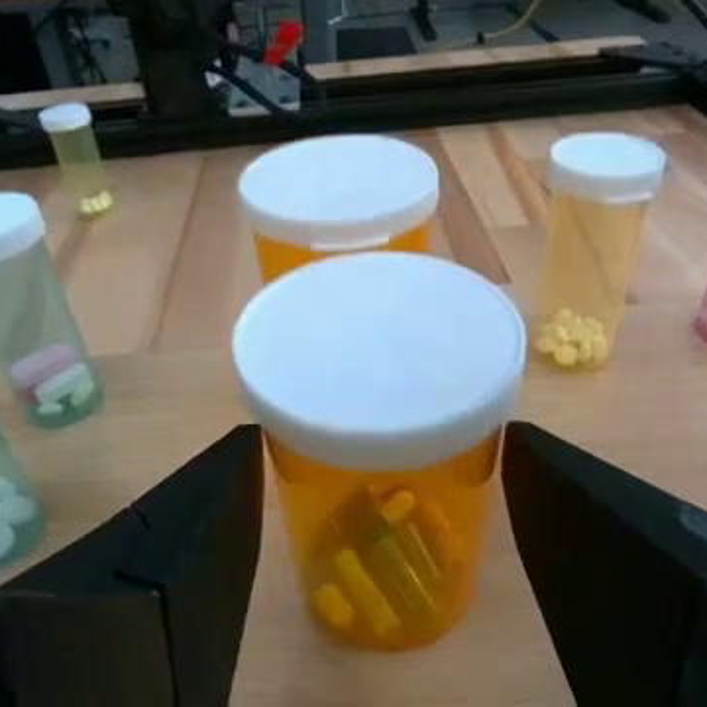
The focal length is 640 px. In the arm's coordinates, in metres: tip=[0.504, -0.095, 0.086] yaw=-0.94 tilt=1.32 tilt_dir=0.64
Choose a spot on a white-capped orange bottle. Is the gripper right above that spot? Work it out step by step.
White-capped orange bottle: pixel (378, 501)
Spot straight below the gripper: (397, 456)
Offset right in the picture ≈ -0.004 m
Offset up in the picture ≈ -0.014 m
Picture right, in the arm's axes = (cos(yaw), sin(yaw)) = (cos(-0.94), sin(-0.94)) = (0.590, -0.808)
Picture up, in the arm's axes = (-sin(yaw), cos(yaw)) = (0.808, 0.590)
Move = offset right × picture right + offset up × picture up = -0.004 × (0.590, -0.808) + (-0.014) × (0.808, 0.590) = (-0.014, -0.005) m
Goal = tip + move = (0.504, -0.095) + (-0.014, -0.005) = (0.490, -0.100) m
Length of the move = √((-0.014)² + (-0.005)²) = 0.015 m
Lined up (within 0.02 m)? 0.015 < 0.02, so yes
